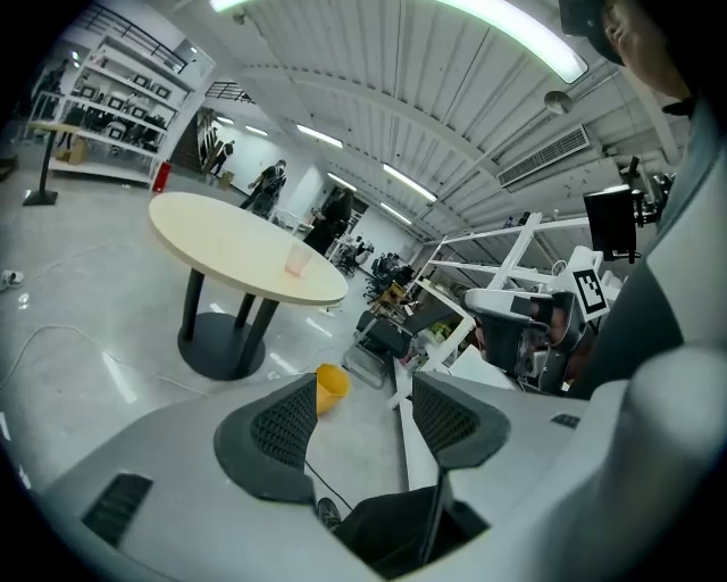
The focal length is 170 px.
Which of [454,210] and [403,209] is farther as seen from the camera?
[403,209]

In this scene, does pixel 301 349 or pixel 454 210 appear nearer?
pixel 301 349

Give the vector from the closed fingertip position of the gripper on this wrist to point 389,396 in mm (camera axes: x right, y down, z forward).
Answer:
(220, 965, 1364)

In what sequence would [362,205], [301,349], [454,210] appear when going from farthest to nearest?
[362,205]
[454,210]
[301,349]

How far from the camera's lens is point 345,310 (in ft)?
8.876

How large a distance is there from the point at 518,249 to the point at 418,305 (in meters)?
1.577

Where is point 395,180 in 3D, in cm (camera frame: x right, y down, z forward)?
(81.4, -289.6, 406.9)

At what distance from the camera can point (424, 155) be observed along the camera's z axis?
2.498m

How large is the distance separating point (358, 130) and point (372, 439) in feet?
15.225

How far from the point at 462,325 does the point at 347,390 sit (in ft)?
3.115

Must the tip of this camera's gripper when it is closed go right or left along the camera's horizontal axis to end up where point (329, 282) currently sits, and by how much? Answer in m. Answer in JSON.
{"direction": "left", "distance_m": 0.175}

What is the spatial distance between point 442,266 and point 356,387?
83.47 inches

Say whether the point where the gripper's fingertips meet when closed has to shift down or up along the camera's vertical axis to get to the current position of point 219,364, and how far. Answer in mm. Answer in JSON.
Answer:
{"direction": "down", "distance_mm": 387}

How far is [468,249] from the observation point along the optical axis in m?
2.388

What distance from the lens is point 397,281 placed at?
3.755 m

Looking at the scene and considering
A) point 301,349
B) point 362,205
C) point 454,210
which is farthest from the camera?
point 362,205

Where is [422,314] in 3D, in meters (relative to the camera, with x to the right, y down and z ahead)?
(0.568, 0.250, 1.657)

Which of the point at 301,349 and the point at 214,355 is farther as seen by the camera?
the point at 301,349

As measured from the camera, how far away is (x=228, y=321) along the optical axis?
1093 mm

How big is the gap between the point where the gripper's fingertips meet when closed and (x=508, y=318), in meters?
0.157

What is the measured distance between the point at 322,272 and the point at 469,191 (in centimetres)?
328.0

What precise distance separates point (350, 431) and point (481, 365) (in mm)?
932

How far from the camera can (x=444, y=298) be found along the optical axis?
171.3 cm

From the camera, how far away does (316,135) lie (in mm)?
2956

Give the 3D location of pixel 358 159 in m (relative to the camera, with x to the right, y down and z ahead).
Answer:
(-0.172, -3.314, 3.776)

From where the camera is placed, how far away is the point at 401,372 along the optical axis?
1647mm

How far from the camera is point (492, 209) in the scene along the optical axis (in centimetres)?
262.0
